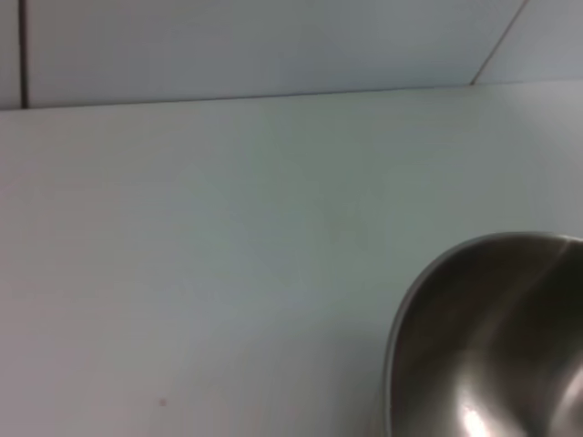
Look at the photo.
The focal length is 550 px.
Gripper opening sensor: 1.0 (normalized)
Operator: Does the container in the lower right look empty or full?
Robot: It looks empty
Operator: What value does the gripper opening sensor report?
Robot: The gripper opening sensor reports 1.0 (normalized).
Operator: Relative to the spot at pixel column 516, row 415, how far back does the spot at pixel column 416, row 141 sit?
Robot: 15.1 cm
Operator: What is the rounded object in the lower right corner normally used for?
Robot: Holding food or liquid
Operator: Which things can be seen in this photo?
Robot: A shiny metal container, a plain white surface and pale panels with dark seams behind it are in view.
